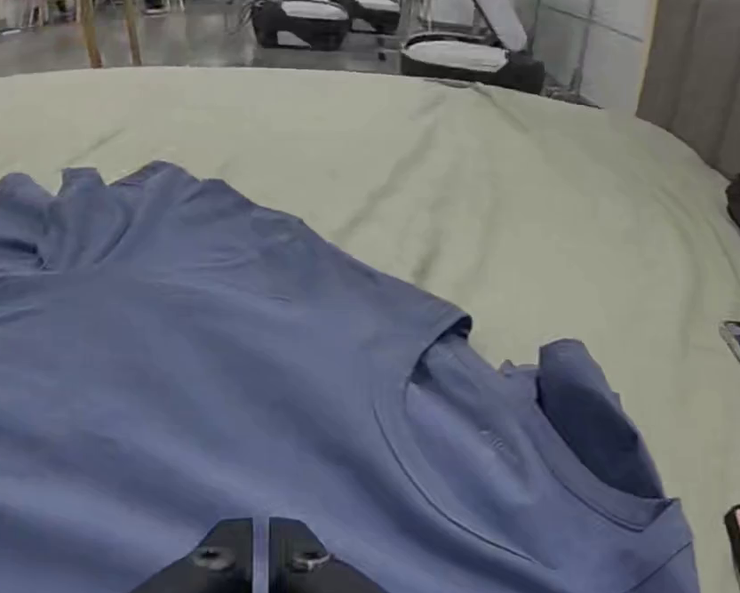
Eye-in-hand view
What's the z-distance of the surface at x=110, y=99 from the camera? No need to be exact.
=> Its depth is about 71 cm.
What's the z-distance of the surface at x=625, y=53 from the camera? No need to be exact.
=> Its depth is about 249 cm.
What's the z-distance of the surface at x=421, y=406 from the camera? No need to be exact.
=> Its depth is about 26 cm.
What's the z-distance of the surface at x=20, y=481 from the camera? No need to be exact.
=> Its depth is about 19 cm.
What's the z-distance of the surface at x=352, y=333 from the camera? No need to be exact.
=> Its depth is about 29 cm.
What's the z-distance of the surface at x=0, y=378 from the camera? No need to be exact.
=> Its depth is about 22 cm.
